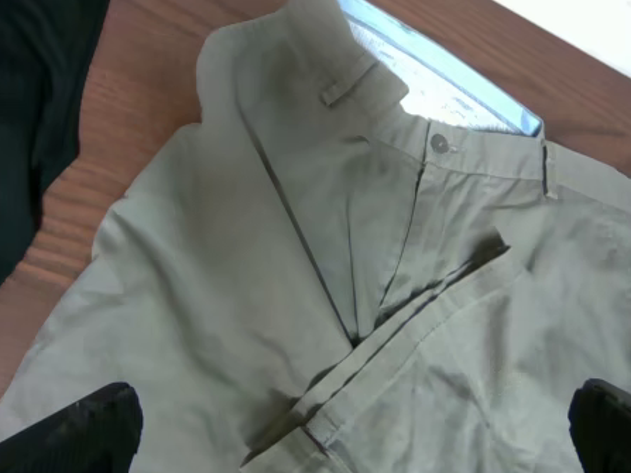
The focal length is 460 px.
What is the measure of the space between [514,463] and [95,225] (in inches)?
12.93

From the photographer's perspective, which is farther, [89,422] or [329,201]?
[329,201]

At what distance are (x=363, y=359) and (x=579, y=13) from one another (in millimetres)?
358

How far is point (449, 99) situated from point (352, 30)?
0.094 m

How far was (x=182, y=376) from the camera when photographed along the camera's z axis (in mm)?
288

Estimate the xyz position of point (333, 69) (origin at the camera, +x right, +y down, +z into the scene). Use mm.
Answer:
(14, -123, 341)

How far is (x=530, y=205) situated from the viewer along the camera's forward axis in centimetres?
36.2

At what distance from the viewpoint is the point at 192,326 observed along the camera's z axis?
29.2 cm

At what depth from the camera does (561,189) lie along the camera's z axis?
365 mm

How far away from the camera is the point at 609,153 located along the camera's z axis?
41.4cm

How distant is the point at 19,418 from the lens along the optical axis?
0.263 m

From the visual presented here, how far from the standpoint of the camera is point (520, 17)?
1.364 ft

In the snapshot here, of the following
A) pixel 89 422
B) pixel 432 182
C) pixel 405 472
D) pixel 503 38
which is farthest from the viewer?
pixel 503 38

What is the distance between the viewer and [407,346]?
0.314m

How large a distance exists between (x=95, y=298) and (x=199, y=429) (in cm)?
10.1

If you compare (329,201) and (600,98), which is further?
(600,98)

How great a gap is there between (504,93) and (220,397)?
1.075 ft

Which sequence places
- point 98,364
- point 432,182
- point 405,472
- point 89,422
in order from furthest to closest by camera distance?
point 432,182 → point 405,472 → point 98,364 → point 89,422

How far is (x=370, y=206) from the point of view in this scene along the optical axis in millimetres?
329

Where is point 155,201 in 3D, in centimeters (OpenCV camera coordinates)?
(-9.8, -2.2, 29.6)

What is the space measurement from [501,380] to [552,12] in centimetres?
32.8

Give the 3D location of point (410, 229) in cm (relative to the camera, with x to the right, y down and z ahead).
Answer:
(7.0, -0.5, 33.2)

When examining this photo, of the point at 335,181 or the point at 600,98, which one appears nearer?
the point at 335,181
